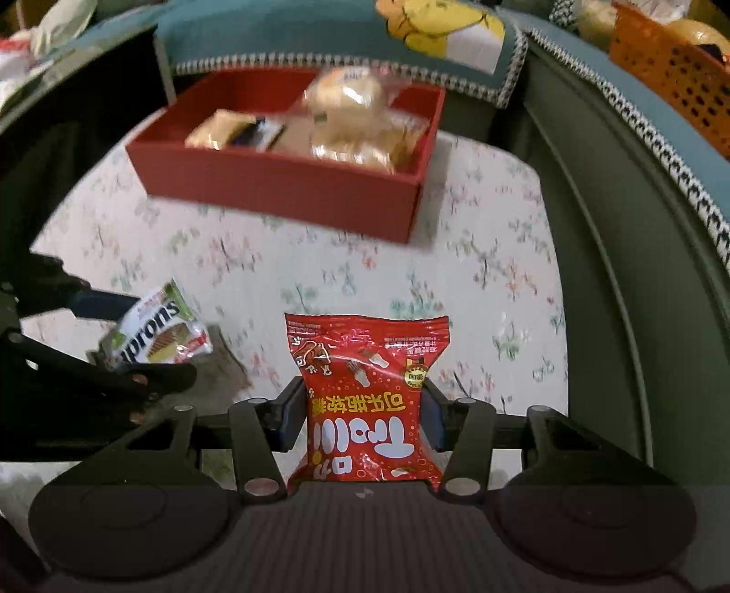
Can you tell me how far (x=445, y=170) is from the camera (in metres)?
0.330

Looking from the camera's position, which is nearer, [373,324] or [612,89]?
[373,324]

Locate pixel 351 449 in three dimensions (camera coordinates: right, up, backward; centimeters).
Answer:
(-0.5, -5.4, -12.4)

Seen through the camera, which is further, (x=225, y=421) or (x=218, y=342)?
(x=218, y=342)

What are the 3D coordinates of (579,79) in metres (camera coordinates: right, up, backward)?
(0.290, 0.310, -0.312)

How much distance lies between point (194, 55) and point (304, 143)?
0.430 metres

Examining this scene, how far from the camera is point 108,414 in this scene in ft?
0.320

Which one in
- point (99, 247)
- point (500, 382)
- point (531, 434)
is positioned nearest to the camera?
point (531, 434)

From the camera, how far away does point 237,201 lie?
0.905 ft

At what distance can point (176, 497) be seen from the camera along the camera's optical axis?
4.7 cm

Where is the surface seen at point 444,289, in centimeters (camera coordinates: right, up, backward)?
(6.1, 1.4, -25.5)

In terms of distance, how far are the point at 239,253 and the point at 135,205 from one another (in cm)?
15.8

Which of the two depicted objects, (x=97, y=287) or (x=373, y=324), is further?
(x=97, y=287)

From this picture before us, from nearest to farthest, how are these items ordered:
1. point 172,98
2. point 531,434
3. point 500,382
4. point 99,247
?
point 531,434 < point 500,382 < point 99,247 < point 172,98

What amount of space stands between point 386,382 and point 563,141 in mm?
457

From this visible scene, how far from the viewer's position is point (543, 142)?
1.582 ft

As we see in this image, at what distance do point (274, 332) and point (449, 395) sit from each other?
0.126m

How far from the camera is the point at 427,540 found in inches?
1.70

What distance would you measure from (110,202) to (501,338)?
420 mm

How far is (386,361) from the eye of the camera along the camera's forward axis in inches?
5.34

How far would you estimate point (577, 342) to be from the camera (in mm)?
349

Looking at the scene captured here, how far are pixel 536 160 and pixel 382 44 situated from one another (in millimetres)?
348

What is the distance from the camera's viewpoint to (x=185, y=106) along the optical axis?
0.959ft
